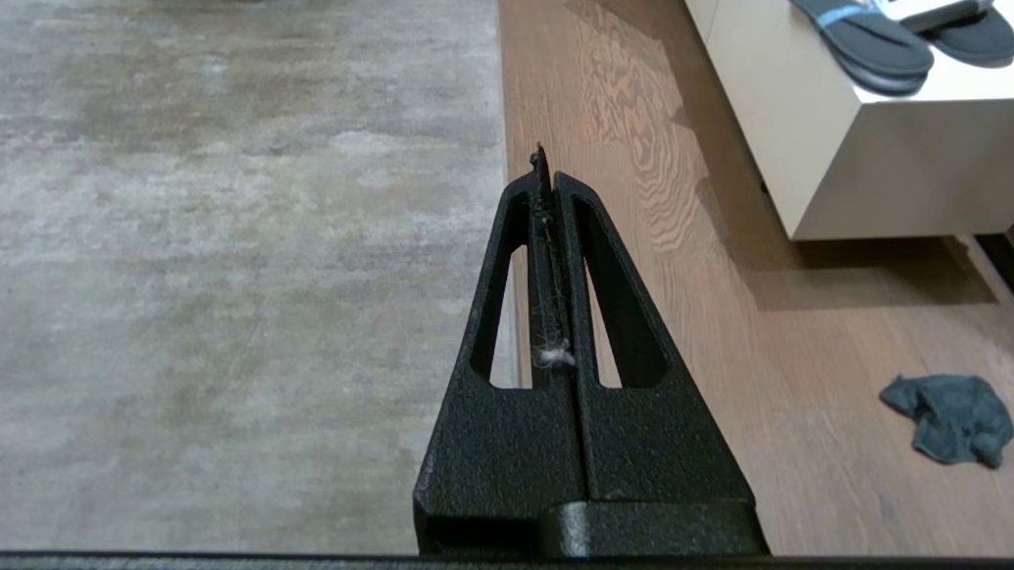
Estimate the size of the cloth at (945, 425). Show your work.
Real size ≈ 13.1 cm
Edges: (942, 464), (950, 375)
Apparent size = sqrt((950 - 942)^2 + (464 - 375)^2) = 89 px
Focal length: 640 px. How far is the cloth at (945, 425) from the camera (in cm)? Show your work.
Distance = focal length * real size / apparent size = 640 * 13.1 / 89 = 94.2 cm
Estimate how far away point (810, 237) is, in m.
1.061
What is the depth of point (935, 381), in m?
0.969
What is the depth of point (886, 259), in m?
1.176
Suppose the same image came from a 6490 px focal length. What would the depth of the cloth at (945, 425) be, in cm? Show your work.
Distance = focal length * real size / apparent size = 6490 * 13.1 / 89 = 955.3 cm
